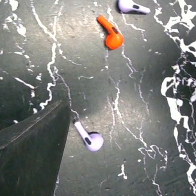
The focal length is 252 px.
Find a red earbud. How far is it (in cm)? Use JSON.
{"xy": [111, 32], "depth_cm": 22.6}
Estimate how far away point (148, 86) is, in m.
0.255
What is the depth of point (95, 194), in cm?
24.0
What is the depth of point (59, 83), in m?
0.224
